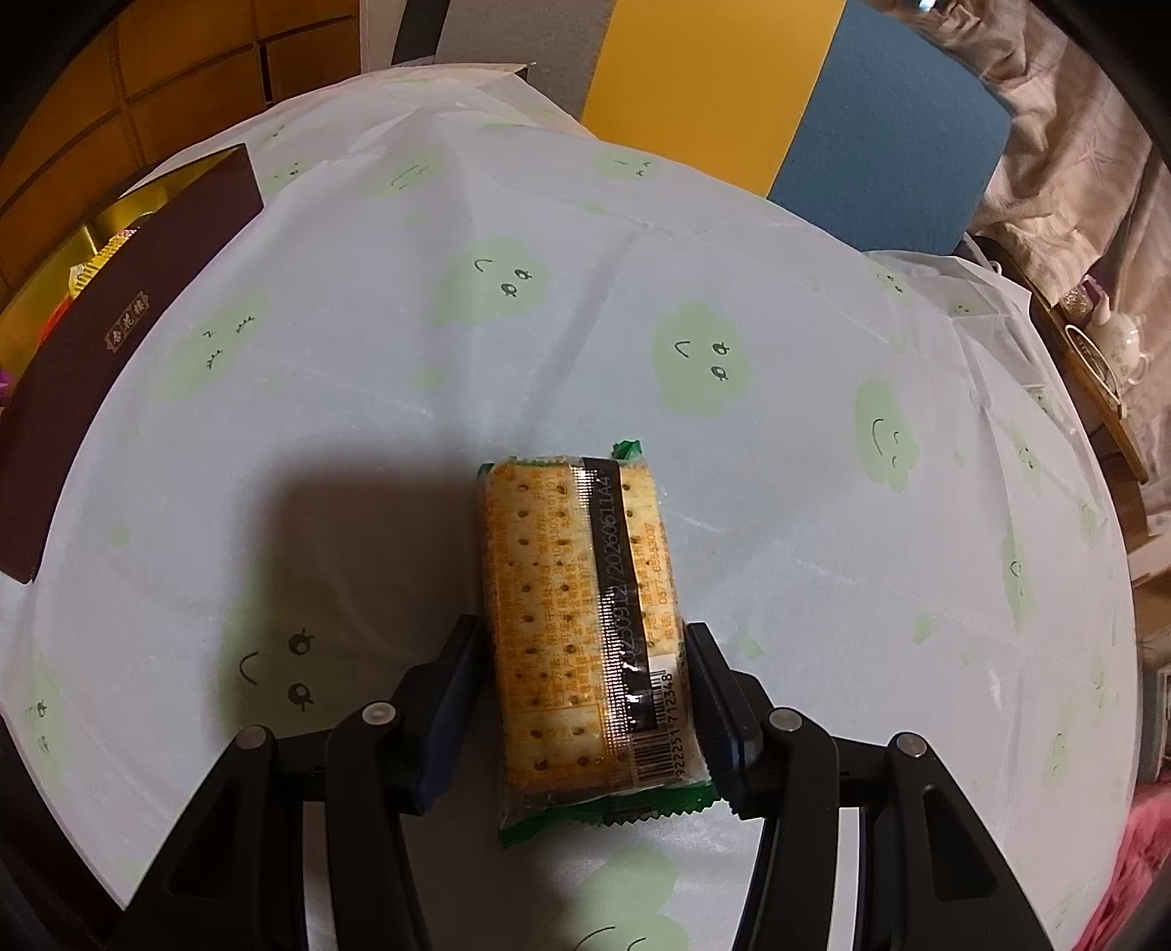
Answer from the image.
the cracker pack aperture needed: 0.043 m
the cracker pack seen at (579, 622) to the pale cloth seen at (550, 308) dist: 0.130 m
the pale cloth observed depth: 0.170 m
